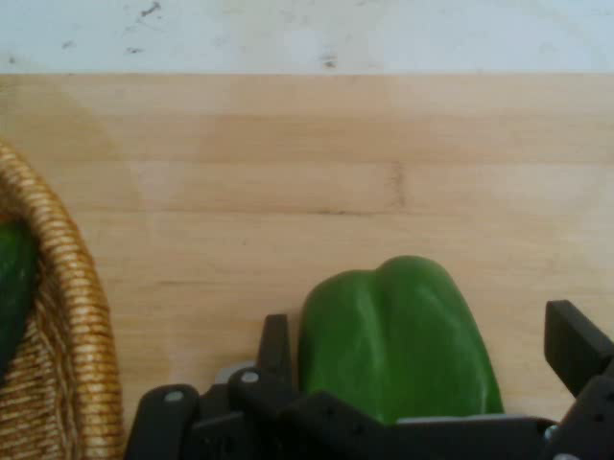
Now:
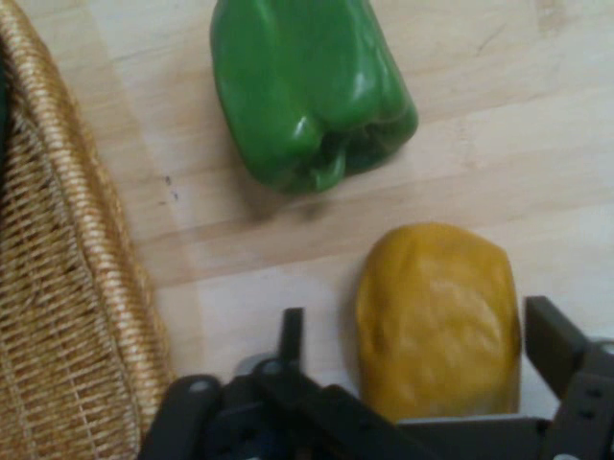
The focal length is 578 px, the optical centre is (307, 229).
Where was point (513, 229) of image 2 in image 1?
out of view
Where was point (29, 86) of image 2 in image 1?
[83, 378]
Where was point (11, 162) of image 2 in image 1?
[6, 379]
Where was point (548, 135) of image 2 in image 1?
out of view
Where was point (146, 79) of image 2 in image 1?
[192, 314]
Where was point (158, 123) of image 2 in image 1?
[193, 371]
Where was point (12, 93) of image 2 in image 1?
[34, 300]
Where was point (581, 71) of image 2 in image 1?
out of view
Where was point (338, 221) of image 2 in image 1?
out of view
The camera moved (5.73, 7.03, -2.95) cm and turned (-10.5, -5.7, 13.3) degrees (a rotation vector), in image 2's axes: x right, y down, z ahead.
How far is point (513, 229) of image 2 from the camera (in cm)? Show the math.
Same point in image 1: out of view, so can't triangulate
Depth ≈ 24.2 cm
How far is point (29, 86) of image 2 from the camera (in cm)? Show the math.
Same point in image 1: (83, 378)
Lens distortion: small
With the camera's turn undone = (83, 378) rotated by (10.5, 5.7, -13.3) degrees = (179, 305)
Disparity in y = 305 - 86 = 219 px
Pixels from centre = 305 - 229 = 76 px
Depth = (focal length * move down - pixels from centre * move ahead) / disparity = (578 * 7.03 - 76 * (-2.95)) / 219 = (4063.34 - (-224.2)) / 219 = 4287.54 / 219 = 19.6 cm
